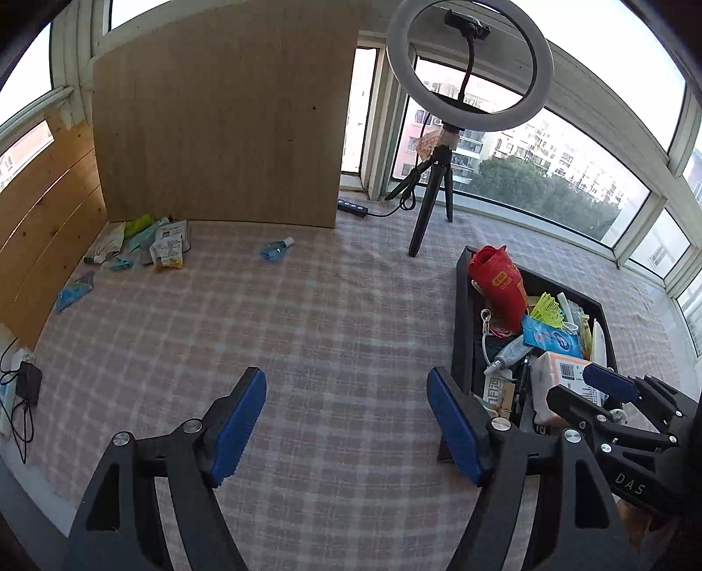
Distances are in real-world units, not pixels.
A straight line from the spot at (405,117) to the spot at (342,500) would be 0.604 m long.
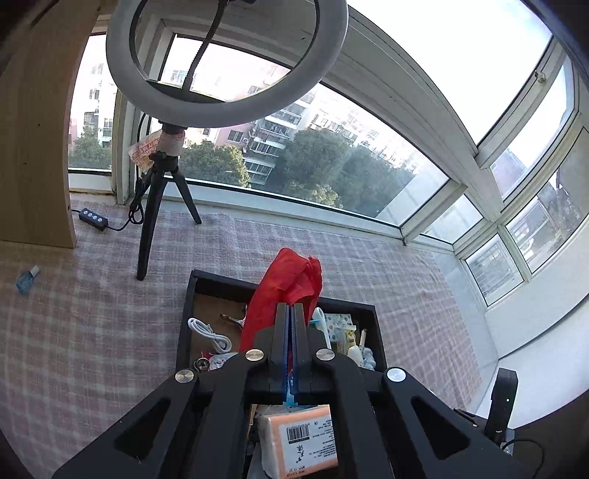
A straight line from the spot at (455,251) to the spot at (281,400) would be 1.479 m long.
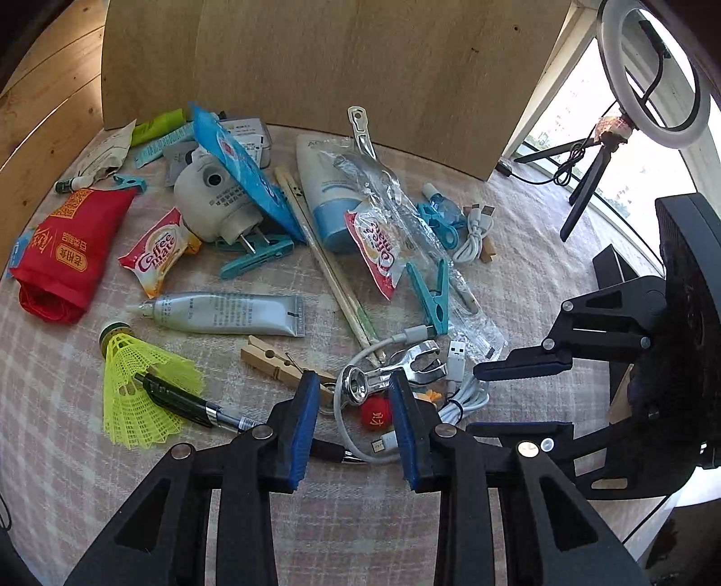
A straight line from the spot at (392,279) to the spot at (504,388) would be 0.120 m long.
